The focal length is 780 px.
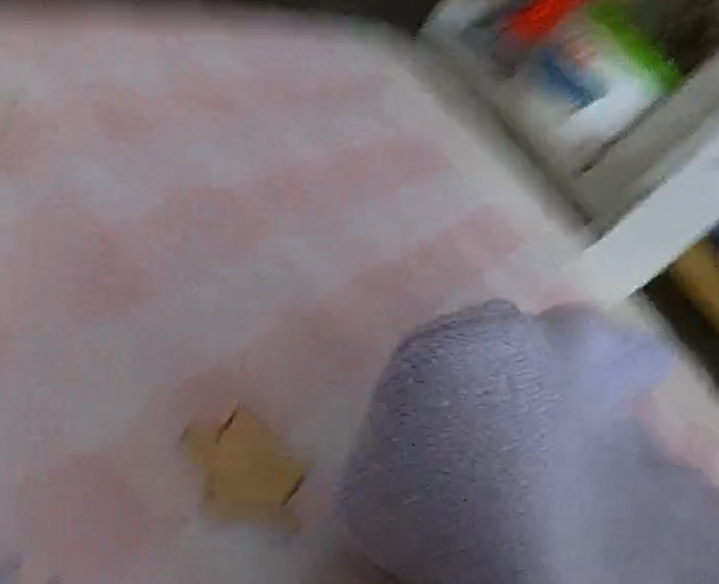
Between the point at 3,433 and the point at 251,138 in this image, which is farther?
the point at 251,138

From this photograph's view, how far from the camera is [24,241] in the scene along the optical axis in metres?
0.19

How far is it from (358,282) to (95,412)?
124 mm

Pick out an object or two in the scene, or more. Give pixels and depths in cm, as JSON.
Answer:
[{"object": "lilac cloth", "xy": [523, 468], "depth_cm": 13.5}]

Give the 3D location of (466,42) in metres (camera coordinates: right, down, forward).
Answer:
(0.073, -0.191, 0.571)

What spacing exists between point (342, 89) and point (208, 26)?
0.259ft

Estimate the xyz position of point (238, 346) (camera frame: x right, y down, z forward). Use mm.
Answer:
(-34, 14, 217)

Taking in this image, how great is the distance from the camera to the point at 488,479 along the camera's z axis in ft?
0.43

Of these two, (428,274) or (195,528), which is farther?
(428,274)

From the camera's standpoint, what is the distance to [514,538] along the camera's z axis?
12.7cm

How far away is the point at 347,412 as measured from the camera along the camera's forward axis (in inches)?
8.93

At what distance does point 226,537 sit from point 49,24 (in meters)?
0.20

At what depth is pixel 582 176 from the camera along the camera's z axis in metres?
0.54

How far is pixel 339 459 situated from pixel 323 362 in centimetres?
3.5

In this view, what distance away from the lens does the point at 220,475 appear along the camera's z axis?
182 millimetres

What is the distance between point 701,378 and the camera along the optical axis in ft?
1.47

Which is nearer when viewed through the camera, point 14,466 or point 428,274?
point 14,466

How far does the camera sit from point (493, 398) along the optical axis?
14.1cm
